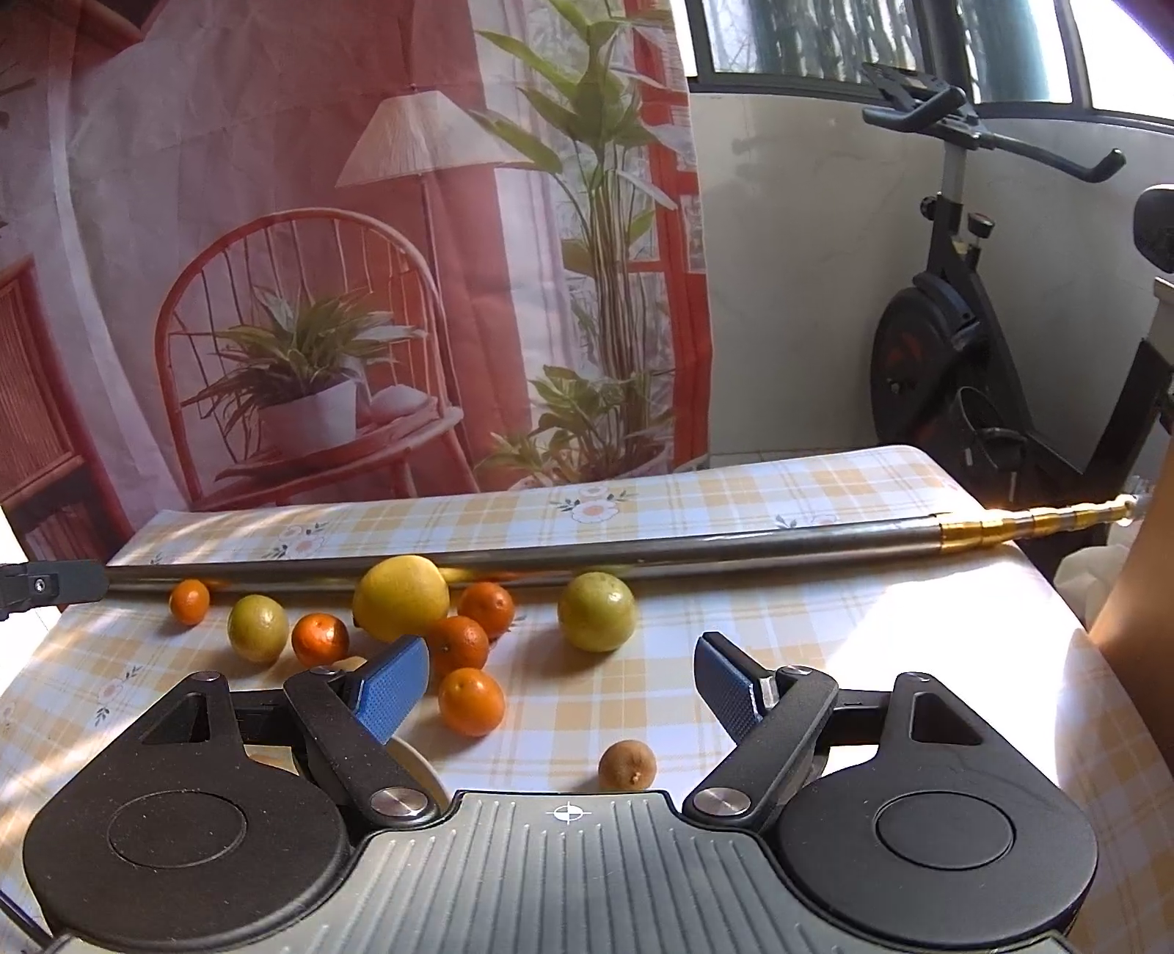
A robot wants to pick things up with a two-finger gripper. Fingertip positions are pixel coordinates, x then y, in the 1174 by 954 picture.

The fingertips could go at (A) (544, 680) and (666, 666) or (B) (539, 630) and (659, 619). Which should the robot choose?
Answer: B

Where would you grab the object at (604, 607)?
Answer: [[544, 636], [655, 621]]

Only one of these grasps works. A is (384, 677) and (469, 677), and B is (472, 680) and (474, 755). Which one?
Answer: B

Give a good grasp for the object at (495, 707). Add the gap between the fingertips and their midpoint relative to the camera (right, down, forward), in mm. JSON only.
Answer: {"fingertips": [[431, 708], [527, 708]], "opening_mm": 55, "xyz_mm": [-47, 107, 284]}

